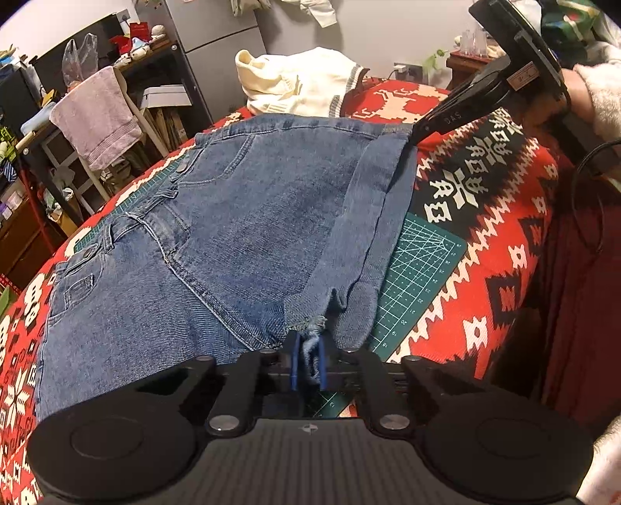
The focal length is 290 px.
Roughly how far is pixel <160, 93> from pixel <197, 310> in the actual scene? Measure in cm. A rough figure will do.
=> 158 cm.
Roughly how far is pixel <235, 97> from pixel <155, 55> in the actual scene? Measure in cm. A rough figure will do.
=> 58 cm.
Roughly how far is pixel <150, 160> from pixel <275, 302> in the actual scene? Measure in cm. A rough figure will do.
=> 163 cm.
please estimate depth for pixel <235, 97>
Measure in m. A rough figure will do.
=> 1.47 m.
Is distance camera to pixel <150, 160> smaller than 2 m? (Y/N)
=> Y.
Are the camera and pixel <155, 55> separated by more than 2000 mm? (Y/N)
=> N.
